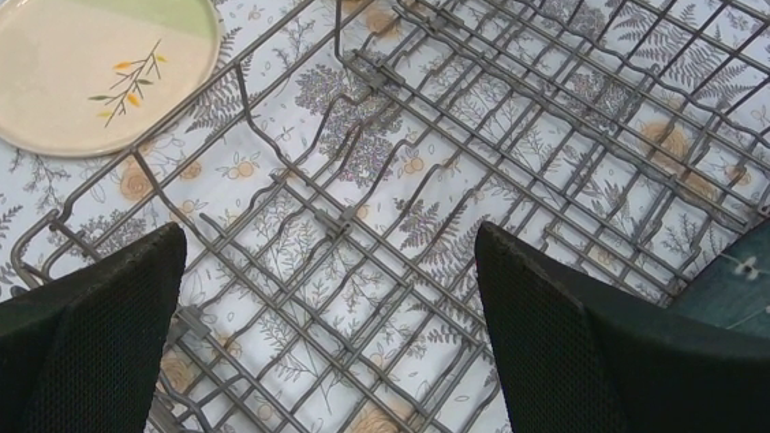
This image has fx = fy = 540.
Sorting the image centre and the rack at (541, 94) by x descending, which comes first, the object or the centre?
the object
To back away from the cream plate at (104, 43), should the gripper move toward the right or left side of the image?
right
